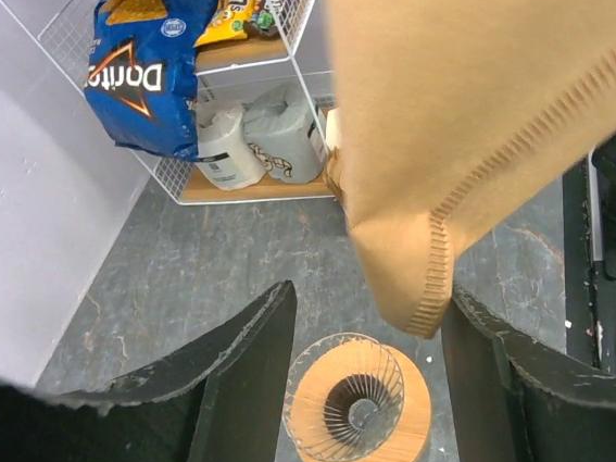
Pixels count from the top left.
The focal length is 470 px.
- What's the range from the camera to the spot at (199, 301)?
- Close to 70.1 cm.
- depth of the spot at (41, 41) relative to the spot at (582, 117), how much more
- The spot at (41, 41) sits 52.6 cm further back.
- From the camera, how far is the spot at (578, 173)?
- Around 60.0 cm.
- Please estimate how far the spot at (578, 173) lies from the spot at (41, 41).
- Straight line: 70.6 cm.
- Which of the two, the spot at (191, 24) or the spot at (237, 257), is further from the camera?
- The spot at (237, 257) is the more distant one.
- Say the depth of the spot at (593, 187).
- 57.3 cm.
